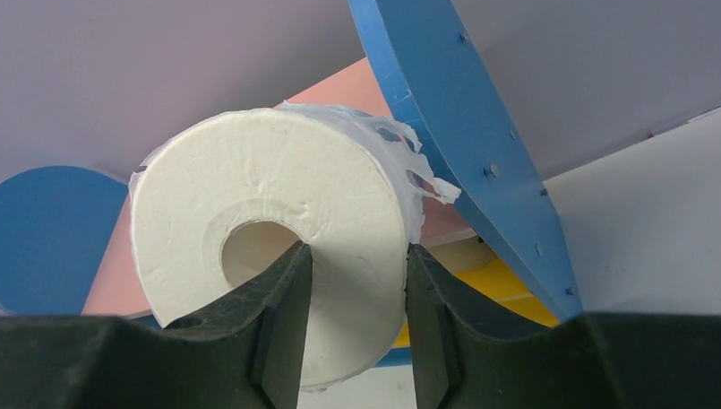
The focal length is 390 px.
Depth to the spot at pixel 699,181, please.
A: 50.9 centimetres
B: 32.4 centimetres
A: 50.9 centimetres
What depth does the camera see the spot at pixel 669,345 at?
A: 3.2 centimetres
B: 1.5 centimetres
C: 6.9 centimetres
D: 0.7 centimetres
A: 3.2 centimetres
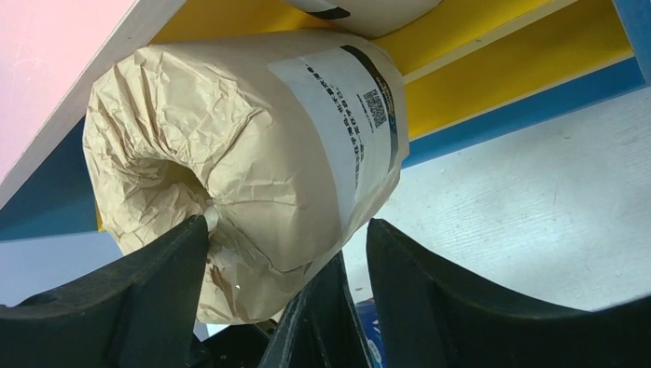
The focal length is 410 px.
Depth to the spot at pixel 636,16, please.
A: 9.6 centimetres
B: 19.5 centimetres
B: 19.5 centimetres
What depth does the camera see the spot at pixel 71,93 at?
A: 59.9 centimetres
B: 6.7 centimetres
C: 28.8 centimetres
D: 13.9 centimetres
D: 13.9 centimetres
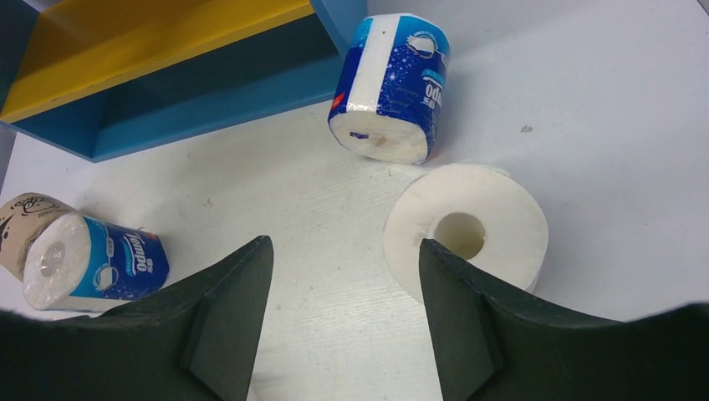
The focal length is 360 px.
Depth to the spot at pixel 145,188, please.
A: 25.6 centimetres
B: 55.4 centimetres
B: 55.4 centimetres
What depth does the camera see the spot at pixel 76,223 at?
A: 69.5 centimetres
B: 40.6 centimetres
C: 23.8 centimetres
B: 40.6 centimetres
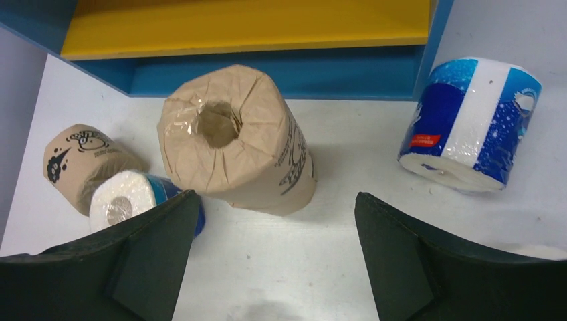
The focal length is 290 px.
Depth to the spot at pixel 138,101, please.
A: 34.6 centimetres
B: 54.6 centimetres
B: 54.6 centimetres
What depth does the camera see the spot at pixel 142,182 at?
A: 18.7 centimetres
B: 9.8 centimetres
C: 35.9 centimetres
C: 35.9 centimetres
